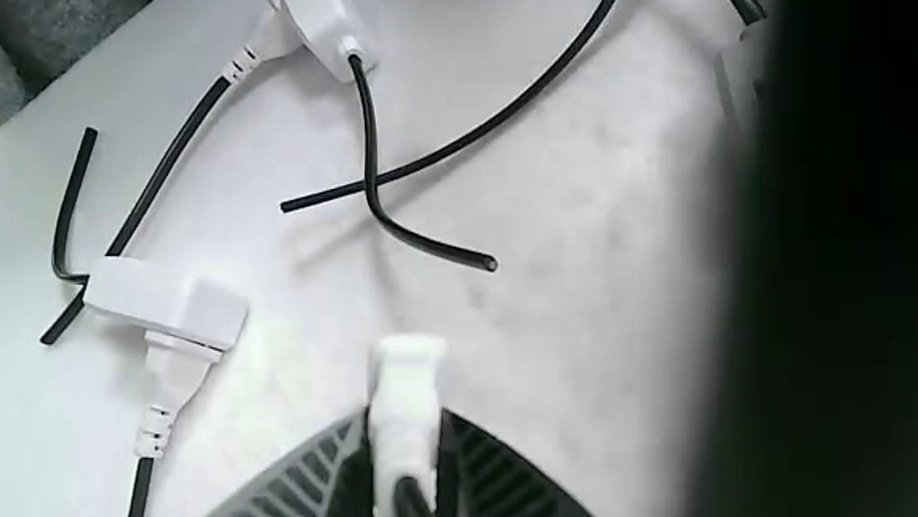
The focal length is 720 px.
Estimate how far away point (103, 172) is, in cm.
29.6
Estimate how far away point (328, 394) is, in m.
0.214
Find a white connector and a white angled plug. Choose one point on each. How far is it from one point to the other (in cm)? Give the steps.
White connector: pixel (407, 396), depth ≈ 12.8 cm
White angled plug: pixel (311, 12), depth ≈ 24.6 cm
Offset in the image plane ≈ 11.7 cm
Depth offset = 24.6 − 12.8 = 11.8 cm
Straight-line distance = √(offset in the image plane² + depth offset²) = √(11.7² + 11.8²) = 16.6 cm
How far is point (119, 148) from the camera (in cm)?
29.7
